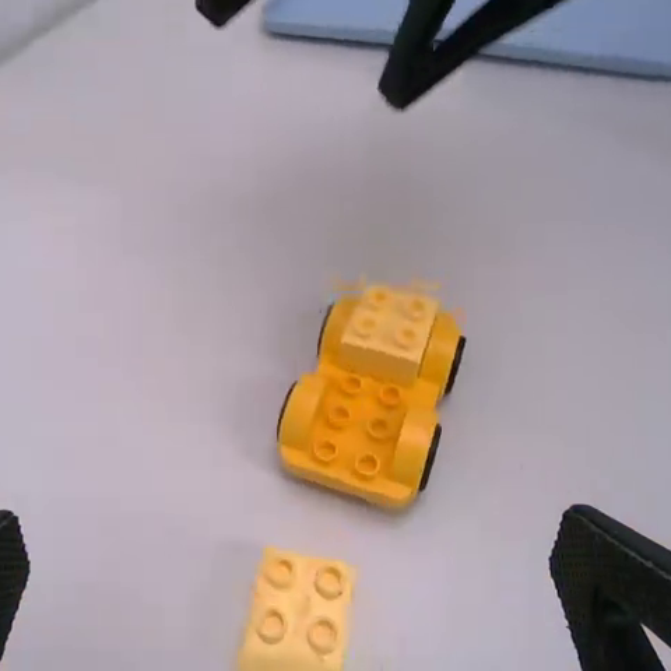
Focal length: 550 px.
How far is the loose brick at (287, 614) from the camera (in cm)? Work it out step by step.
Physical size: about 3.0 cm
Edges: (250, 608), (346, 626)
Size in the image = sqrt((346 - 250)^2 + (626 - 608)^2) = 98 px
Distance = focal length * physical size / size in the image = 550 * 3.0 / 98 = 16.8 cm
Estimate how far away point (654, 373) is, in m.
0.242
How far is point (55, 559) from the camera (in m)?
0.200
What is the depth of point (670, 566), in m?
0.070
